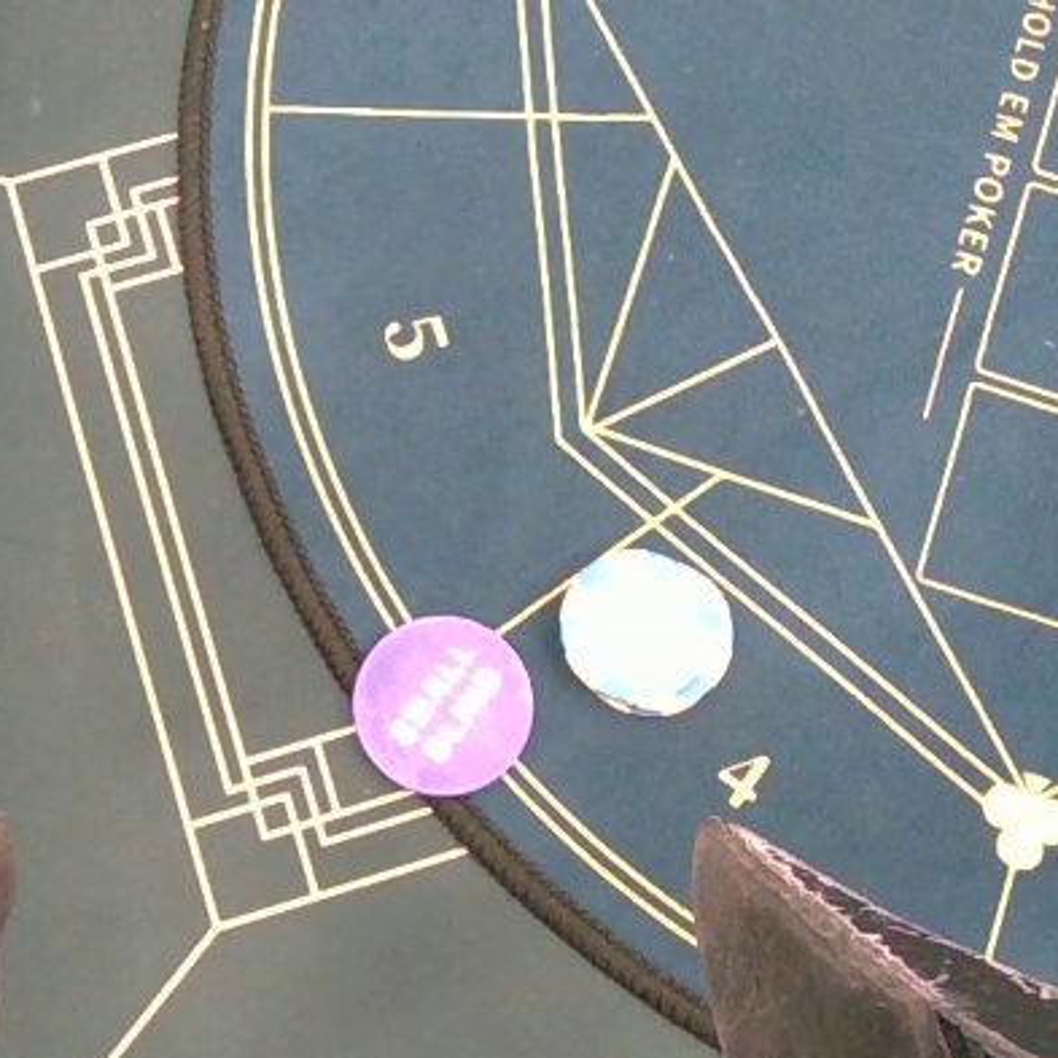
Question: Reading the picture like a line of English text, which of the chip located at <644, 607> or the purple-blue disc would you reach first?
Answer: the purple-blue disc

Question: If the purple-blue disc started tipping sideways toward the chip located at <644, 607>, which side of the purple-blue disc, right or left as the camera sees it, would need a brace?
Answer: right

